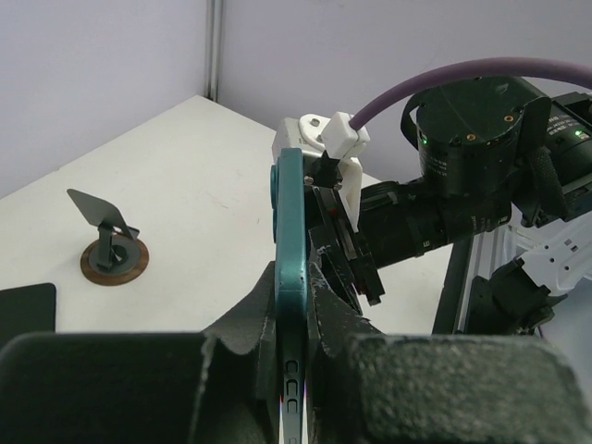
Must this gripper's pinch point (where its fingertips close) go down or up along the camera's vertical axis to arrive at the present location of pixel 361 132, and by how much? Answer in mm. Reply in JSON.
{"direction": "up", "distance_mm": 67}

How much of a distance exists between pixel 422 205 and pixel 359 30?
23.19 inches

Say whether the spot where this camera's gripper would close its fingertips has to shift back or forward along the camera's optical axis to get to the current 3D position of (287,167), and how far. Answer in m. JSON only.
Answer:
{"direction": "back", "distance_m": 0.026}

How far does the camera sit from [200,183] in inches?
27.41

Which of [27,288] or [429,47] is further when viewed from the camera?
[429,47]

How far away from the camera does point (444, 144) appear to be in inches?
7.84

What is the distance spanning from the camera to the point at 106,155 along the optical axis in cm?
69.5

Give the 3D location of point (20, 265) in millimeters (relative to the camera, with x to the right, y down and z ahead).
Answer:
(-392, 53, 507)

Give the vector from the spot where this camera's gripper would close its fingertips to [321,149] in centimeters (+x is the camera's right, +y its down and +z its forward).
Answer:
(1.5, -6.3, 6.4)

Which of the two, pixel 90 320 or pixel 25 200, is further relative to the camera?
pixel 25 200

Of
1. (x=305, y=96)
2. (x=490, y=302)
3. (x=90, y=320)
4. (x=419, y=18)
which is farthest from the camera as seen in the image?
(x=305, y=96)

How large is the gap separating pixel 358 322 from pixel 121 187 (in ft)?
2.159

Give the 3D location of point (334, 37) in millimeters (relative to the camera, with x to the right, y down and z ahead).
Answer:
(75, -392, 744)

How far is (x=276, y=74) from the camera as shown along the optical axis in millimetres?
848

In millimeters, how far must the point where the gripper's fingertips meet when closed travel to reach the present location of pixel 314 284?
35

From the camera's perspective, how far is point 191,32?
79.0 centimetres

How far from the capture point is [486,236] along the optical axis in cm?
77.3

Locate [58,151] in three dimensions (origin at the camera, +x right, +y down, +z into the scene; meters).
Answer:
(-0.421, -0.135, 0.632)

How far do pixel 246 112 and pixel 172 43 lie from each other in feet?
0.809

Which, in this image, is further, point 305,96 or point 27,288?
point 305,96

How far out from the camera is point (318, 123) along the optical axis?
0.760ft

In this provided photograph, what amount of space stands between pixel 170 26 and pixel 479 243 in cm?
77.6

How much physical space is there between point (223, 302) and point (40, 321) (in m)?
0.231

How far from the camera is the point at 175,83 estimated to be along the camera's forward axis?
824 millimetres

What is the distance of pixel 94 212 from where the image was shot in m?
0.464

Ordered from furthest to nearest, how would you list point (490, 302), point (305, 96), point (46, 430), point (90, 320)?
point (305, 96)
point (490, 302)
point (90, 320)
point (46, 430)

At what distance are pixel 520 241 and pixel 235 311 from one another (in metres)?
0.848
